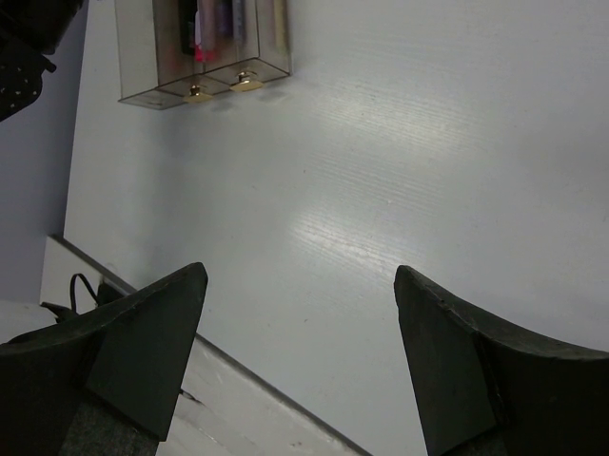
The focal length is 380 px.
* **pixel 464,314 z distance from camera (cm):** 9.1
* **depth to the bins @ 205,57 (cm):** 46.6
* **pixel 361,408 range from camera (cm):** 42.5
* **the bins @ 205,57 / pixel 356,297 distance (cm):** 34.9
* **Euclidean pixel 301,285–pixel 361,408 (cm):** 15.7
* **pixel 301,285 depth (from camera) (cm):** 45.3
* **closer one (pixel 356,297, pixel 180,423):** pixel 356,297
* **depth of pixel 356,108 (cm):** 39.8
